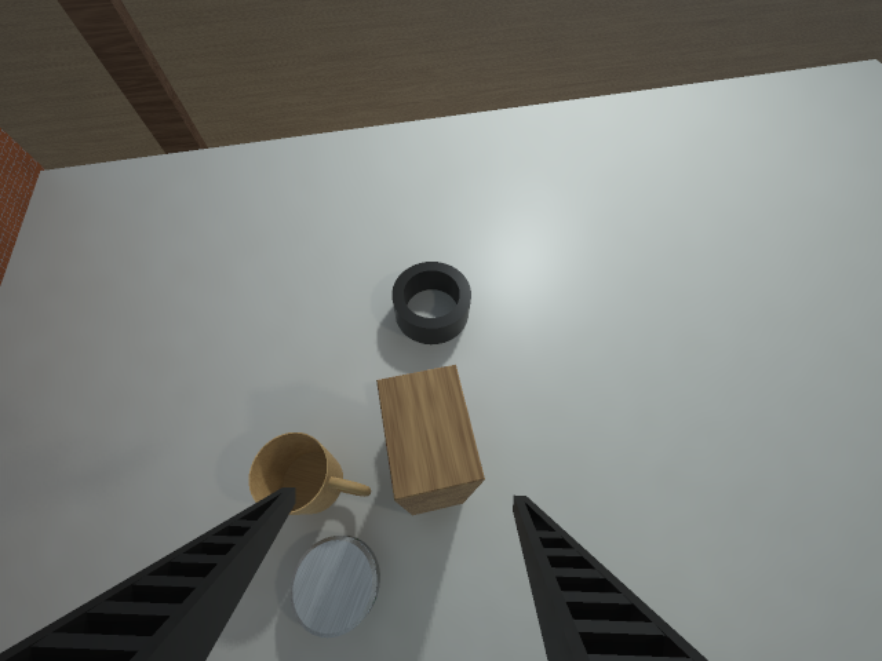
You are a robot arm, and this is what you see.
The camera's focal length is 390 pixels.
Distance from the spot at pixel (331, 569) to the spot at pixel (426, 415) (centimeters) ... 23.6
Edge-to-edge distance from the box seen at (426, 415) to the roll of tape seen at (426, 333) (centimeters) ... 12.4
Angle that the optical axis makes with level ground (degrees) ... 62
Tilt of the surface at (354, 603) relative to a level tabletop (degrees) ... 0
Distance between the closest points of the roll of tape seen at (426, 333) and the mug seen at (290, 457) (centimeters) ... 18.0
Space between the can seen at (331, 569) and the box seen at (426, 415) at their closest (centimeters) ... 5.4
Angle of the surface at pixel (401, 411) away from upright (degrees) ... 90
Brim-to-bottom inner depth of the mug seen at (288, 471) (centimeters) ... 8.1
